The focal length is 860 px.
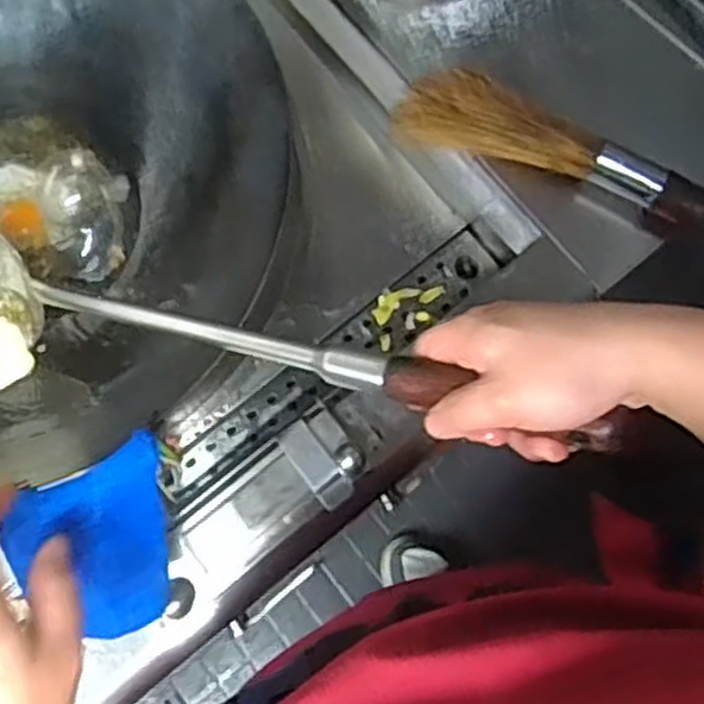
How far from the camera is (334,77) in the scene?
0.84m

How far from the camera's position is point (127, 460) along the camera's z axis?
507 mm

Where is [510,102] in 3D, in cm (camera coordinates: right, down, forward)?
(13.7, -21.7, 72.8)

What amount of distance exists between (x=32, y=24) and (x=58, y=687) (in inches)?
23.31

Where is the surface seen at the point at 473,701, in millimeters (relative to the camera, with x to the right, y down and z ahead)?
(45, 128, 327)

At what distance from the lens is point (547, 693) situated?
1.044ft

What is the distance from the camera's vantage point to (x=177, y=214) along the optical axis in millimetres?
724

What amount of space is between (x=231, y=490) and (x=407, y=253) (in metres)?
0.28

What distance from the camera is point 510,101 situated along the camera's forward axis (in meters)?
0.73

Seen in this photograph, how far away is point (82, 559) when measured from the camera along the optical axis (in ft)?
1.66

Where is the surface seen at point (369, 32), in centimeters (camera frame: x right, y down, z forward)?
(1.6, -30.5, 80.0)

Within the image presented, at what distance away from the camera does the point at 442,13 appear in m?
0.80

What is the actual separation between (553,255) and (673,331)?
1.191 ft

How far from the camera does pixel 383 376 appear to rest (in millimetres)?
493

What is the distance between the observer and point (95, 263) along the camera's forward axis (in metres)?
0.73

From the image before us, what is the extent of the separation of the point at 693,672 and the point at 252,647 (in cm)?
124.8

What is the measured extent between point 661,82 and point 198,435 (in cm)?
57.3

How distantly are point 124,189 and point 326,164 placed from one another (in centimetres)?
21.3
